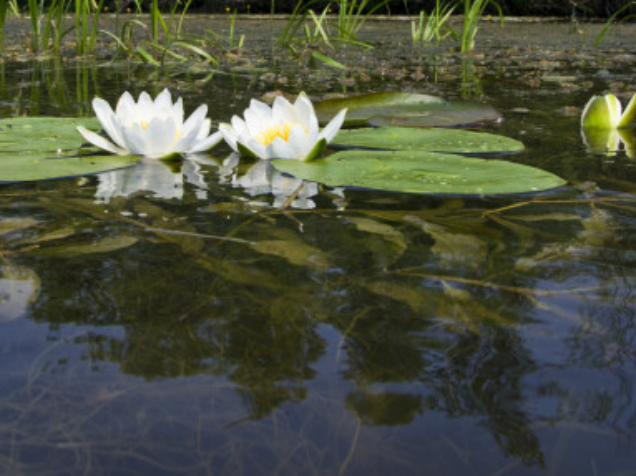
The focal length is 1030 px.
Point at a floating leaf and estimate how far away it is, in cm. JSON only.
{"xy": [422, 171], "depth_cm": 75.4}
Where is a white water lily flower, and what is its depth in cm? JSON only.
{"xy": [151, 126], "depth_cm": 80.3}
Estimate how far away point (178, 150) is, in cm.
82.7
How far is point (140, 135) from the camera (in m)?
0.815
